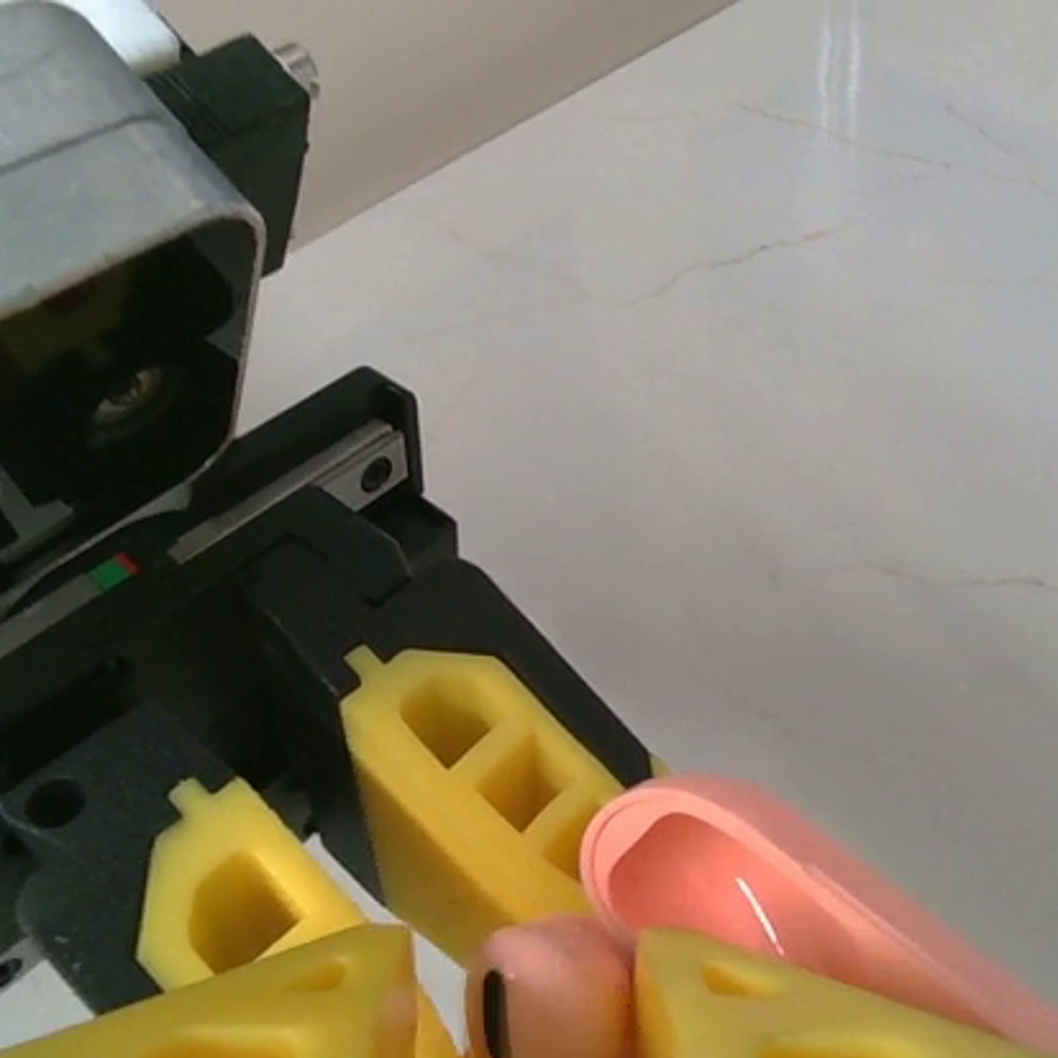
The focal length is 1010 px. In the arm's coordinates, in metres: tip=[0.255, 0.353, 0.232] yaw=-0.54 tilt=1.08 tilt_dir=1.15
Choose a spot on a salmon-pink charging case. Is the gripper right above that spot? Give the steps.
Salmon-pink charging case: pixel (710, 856)
Going straight down, the gripper lands at: (524, 975)
Error right in the picture: about 0.018 m
Error up in the picture: about 0.012 m
Picture right, in the arm's axes = (cos(yaw), sin(yaw)) = (cos(-0.54), sin(-0.54)) = (0.858, -0.514)
Picture up, in the arm's axes = (-sin(yaw), cos(yaw)) = (0.514, 0.858)
Move = error right * picture right + error up * picture up = 0.018 * (0.858, -0.514) + 0.012 * (0.514, 0.858) = (0.022, 0.001) m
Target = tip + move = (0.255, 0.353) + (0.022, 0.001) = (0.277, 0.354) m
Length of the move = sqrt(0.022^2 + 0.001^2) = 0.022 m
Lined up (within 0.02 m)? 0.022 >= 0.02, so no
